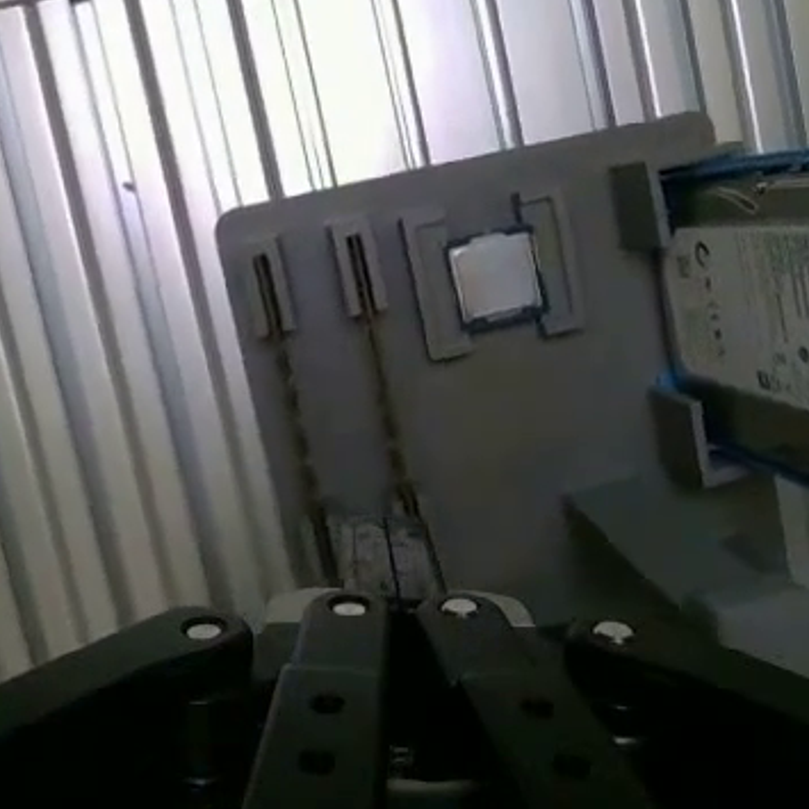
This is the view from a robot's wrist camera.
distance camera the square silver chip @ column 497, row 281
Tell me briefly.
The square silver chip @ column 497, row 281 sits 353 millimetres from the camera.
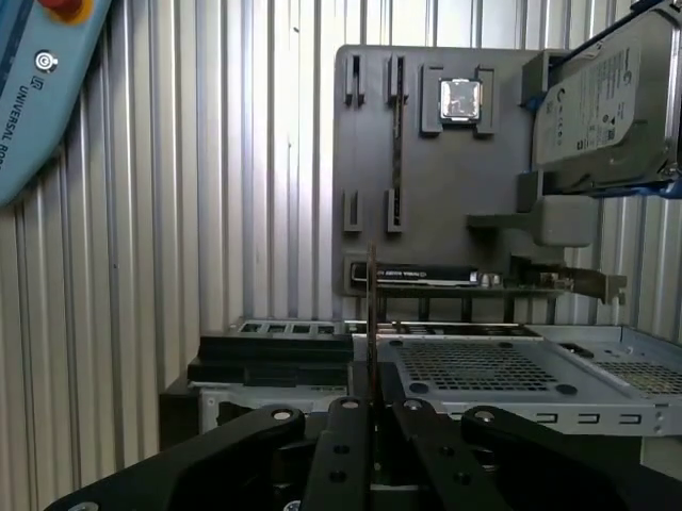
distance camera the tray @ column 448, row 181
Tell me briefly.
The tray @ column 448, row 181 sits 362 millimetres from the camera.
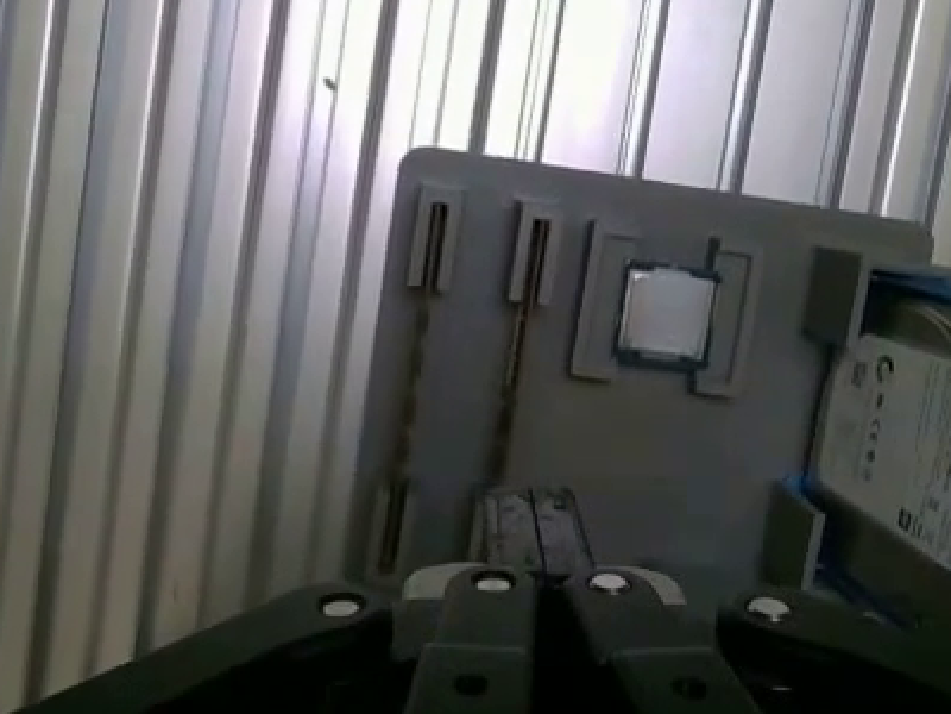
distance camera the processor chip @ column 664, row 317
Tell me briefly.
The processor chip @ column 664, row 317 sits 344 millimetres from the camera.
